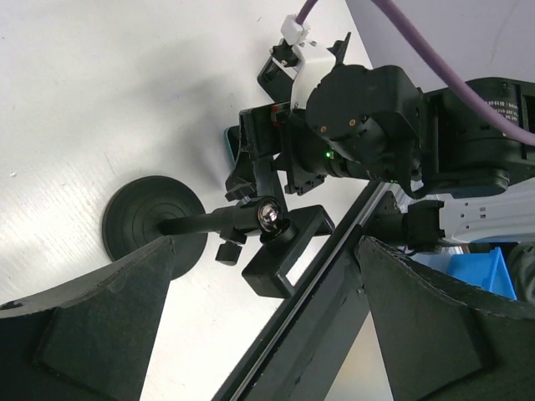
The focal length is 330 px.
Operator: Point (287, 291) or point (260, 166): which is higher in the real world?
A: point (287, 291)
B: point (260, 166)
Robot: A
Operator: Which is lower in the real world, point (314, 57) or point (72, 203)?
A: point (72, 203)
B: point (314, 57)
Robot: A
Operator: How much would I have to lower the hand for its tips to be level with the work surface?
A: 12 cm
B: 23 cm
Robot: B
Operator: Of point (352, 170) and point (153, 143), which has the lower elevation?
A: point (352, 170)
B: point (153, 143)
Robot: B
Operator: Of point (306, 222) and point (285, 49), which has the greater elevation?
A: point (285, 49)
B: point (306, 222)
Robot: B
